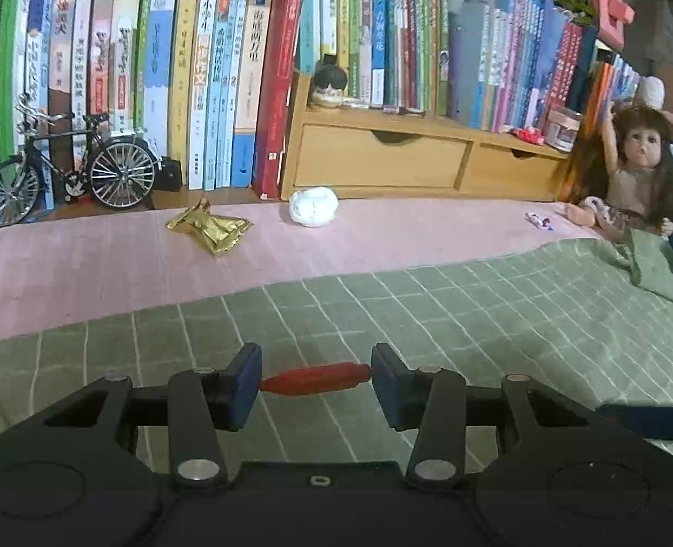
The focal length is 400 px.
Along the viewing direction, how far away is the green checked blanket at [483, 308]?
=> ~29.9 centimetres
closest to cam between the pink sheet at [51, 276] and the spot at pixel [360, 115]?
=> The pink sheet at [51, 276]
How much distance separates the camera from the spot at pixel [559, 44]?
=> ~50.1 centimetres
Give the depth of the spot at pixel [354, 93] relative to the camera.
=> ~44.3 centimetres
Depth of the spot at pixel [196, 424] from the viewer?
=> ~7.2 centimetres
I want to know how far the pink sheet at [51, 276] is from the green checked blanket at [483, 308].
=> ~31.6 centimetres
